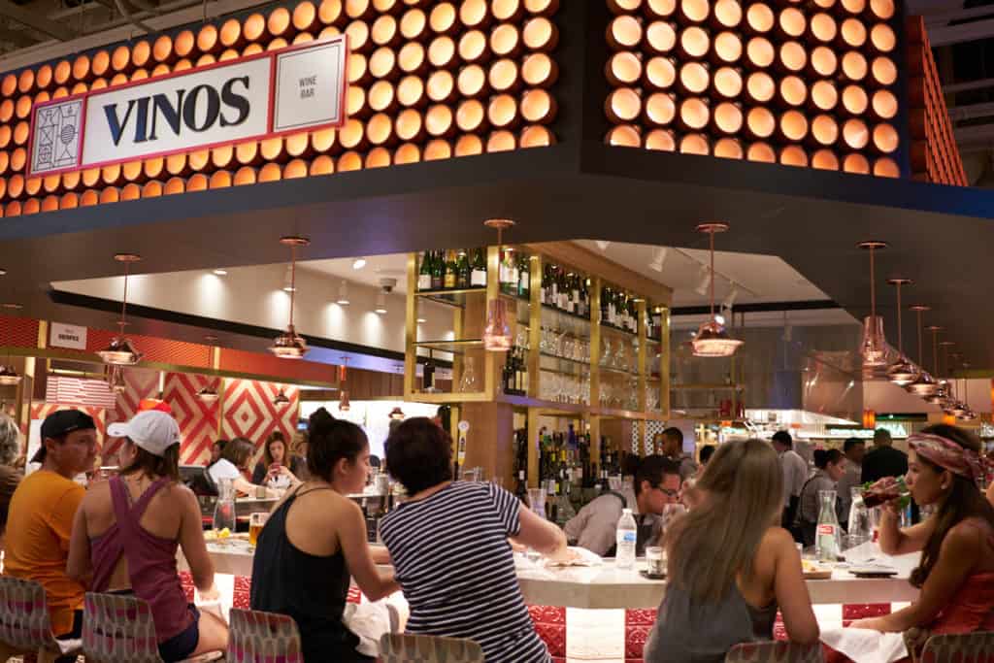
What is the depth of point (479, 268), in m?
7.320
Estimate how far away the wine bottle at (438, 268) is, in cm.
784.0
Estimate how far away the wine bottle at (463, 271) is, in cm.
764.3
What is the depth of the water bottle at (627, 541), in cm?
385.4
